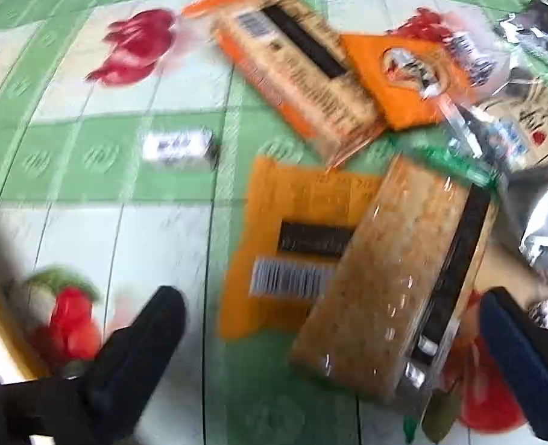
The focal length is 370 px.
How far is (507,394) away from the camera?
0.417ft

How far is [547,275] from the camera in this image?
0.422 feet

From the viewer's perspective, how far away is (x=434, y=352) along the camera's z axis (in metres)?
0.11

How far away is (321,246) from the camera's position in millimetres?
143

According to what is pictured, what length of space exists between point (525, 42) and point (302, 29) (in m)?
0.19

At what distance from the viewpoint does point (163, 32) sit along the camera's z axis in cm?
23.6

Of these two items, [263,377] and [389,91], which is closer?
[263,377]

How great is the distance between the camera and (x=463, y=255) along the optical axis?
0.383ft

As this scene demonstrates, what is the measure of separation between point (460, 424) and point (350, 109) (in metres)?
0.15

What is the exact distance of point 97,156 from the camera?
19.1 cm

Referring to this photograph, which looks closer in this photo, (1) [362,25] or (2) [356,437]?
(2) [356,437]

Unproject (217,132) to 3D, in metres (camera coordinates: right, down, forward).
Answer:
(-0.031, -0.047, 0.193)

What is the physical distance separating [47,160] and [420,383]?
0.722 ft

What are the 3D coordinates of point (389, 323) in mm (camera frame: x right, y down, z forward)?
(36, 33, 112)

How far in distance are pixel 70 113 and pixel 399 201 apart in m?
0.20

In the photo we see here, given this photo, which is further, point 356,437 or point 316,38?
point 316,38

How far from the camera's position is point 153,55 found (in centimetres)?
22.5
